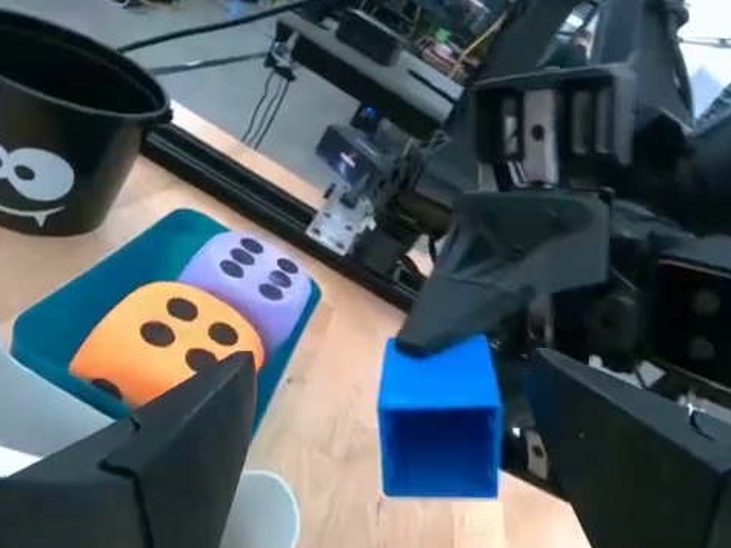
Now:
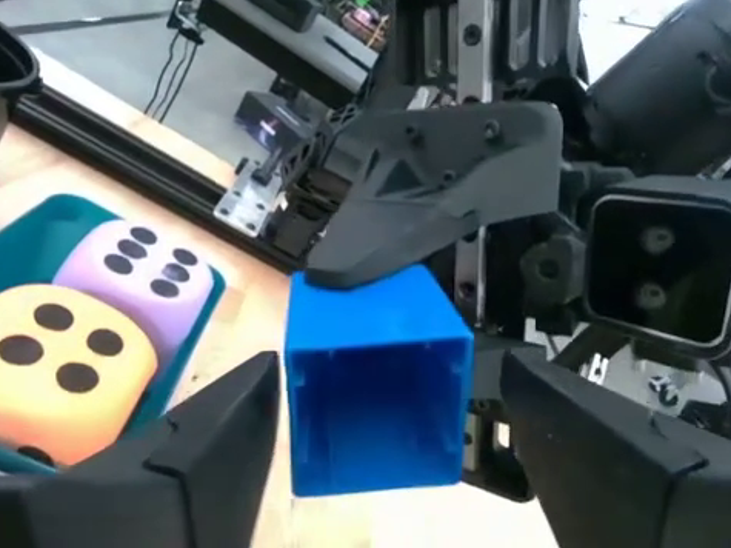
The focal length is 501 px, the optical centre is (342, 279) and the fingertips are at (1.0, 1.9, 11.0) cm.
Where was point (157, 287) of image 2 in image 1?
[264, 290]
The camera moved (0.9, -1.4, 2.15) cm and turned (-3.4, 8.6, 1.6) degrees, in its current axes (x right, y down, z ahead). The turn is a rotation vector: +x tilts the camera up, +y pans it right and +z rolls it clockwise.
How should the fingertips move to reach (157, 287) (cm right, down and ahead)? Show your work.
Same point in image 1: (264, 290)
Lens distortion: small
Without the rotation = (264, 290) rotated by (3.4, -8.6, -1.6) degrees = (184, 263)
Disparity in x = 184 - 157 = 27 px
Pixels from centre = 184 - 342 = -158 px
Depth = (focal length * move right - pixels from centre * move ahead) / disparity = (501 * 0.9 - (-158) * 2.15) / 27 = (450.9 - (-339.7)) / 27 = 790.6 / 27 = 29.3 cm
Right of the camera = (x - centre x) * depth / focal length = (157 - 342) * 29.3 / 501 = -10.8 cm
Down from the camera = (y - centre y) * depth / focal length = (287 - 279) * 29.3 / 501 = 0.5 cm
Offset = (right, down, depth) - fingertips = (-10.8, 0.5, 29.3) - (1.0, 1.9, 11.0) = (-11.8, -1.4, 18.3) cm
Between the fingers? no
